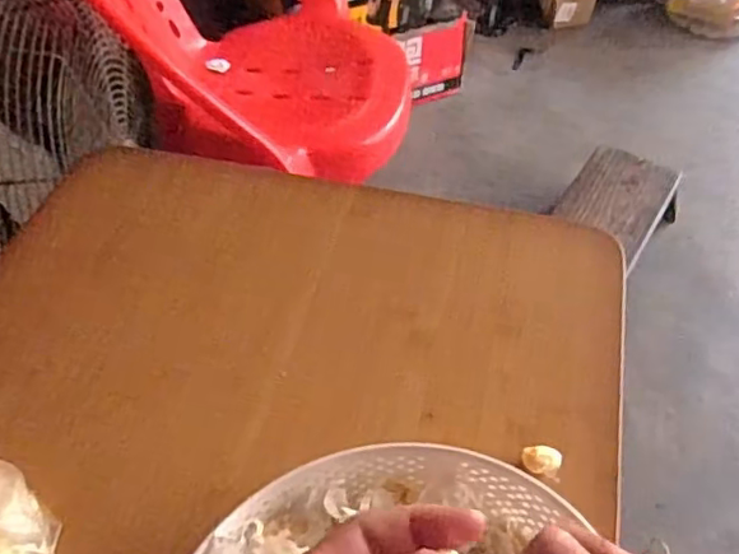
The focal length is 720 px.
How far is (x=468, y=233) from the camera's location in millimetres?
583

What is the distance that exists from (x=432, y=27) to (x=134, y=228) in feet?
3.176

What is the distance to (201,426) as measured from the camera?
0.491m

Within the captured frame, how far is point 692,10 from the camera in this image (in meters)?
1.710

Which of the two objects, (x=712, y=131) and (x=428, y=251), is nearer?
(x=428, y=251)

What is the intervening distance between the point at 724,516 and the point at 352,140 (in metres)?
0.703

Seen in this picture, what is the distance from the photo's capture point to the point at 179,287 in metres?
0.572

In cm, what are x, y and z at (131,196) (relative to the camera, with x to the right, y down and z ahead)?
(-19.7, -6.7, 63.4)

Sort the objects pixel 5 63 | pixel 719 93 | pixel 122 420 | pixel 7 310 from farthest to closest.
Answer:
pixel 719 93 → pixel 5 63 → pixel 7 310 → pixel 122 420

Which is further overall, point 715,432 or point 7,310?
point 715,432

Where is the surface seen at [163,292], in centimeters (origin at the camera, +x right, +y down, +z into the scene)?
(-15.4, 1.2, 57.2)

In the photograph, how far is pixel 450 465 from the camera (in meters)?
0.403

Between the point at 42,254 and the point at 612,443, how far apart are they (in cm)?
45.3

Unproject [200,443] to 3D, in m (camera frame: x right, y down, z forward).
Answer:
(-0.107, 0.107, 0.481)

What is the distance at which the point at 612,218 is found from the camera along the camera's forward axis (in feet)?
3.647

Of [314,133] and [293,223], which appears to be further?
[314,133]

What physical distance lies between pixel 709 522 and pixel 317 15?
3.172ft

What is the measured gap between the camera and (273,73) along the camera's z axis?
3.691 ft

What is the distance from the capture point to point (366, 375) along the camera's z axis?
50.7 centimetres

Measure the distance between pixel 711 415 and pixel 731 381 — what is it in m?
0.073

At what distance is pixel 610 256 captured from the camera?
1.846 ft

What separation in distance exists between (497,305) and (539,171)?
0.864m

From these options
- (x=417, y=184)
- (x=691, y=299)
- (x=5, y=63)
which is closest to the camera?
(x=5, y=63)
